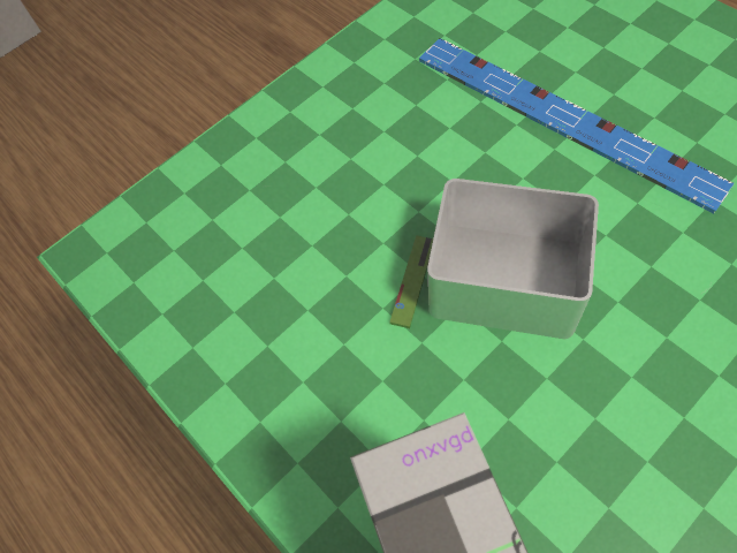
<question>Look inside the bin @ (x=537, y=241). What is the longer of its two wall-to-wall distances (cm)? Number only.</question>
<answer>8.7</answer>
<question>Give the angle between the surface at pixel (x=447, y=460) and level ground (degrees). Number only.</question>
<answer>0</answer>
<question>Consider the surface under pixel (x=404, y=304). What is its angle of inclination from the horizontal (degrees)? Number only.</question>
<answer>0</answer>
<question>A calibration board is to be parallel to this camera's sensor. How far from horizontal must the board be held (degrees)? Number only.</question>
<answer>29</answer>
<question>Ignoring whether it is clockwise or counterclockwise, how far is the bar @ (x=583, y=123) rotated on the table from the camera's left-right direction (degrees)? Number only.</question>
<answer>40</answer>
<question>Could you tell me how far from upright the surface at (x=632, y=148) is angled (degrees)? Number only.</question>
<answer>90</answer>
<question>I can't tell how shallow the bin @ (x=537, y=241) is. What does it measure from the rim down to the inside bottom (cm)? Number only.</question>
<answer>5.1</answer>
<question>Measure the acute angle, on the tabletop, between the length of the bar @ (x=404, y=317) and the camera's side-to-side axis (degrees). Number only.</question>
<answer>73</answer>
